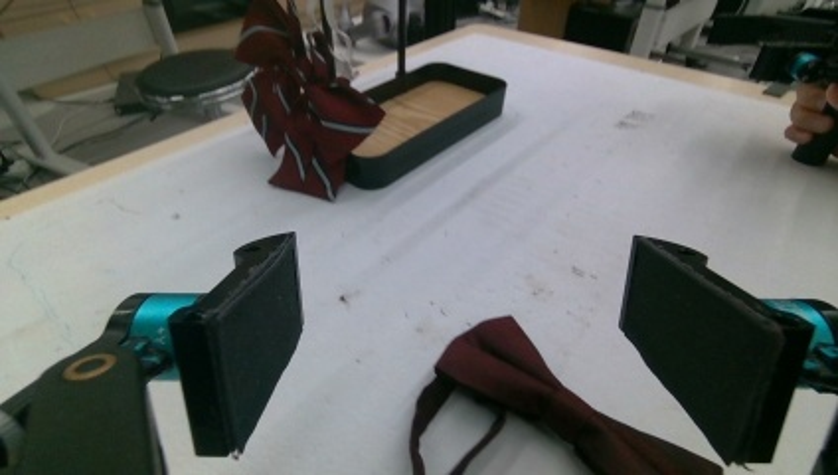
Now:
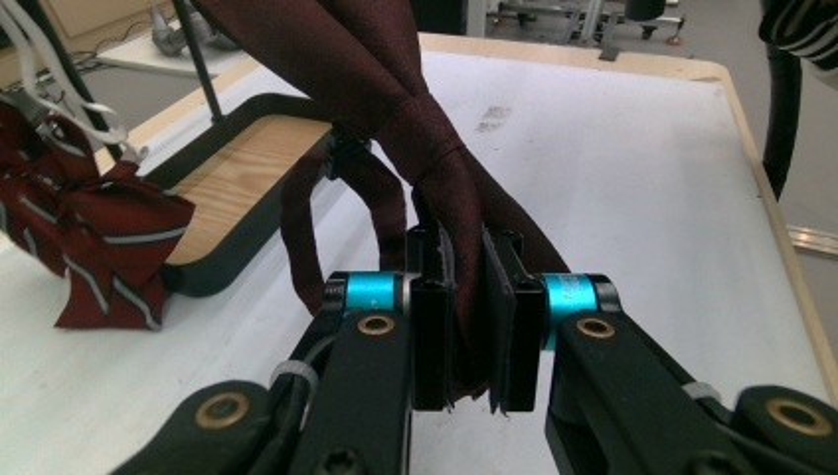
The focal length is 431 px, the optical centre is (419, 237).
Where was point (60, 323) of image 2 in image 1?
[271, 180]
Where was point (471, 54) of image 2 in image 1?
[626, 67]
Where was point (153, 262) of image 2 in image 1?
[344, 149]
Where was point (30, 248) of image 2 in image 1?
[262, 129]
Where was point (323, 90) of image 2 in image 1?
moved
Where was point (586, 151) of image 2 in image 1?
[720, 161]
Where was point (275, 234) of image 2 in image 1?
[427, 163]
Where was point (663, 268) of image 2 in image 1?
[769, 264]
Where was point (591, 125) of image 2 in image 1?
[733, 143]
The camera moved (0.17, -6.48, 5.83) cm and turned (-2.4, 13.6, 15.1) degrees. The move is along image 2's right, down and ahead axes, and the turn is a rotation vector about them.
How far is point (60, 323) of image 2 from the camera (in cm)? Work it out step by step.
Match in image 1: (271, 180)
Lens distortion: small
Corrected for the turn = (271, 180) rotated by (2.4, -13.6, -15.1) degrees = (130, 214)
Disparity in y = 214 - 323 = -109 px
Pixels from centre = 214 - 237 = -23 px
Depth = (focal length * move down - pixels from centre * move ahead) / disparity = (431 * (-6.48) - (-23) * 5.83) / (-109) = (-2792.88 - (-134.09)) / (-109) = -2658.79 / (-109) = 24.4 cm
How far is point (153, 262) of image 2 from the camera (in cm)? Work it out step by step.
Match in image 1: (344, 149)
Lens distortion: small
Corrected for the turn = (344, 149) rotated by (2.4, -13.6, -15.1) degrees = (206, 161)
Disparity in y = 161 - 262 = -101 px
Pixels from centre = 161 - 237 = -76 px
Depth = (focal length * move down - pixels from centre * move ahead) / disparity = (431 * (-6.48) - (-76) * 5.83) / (-101) = (-2792.88 - (-443.08)) / (-101) = -2349.8 / (-101) = 23.3 cm
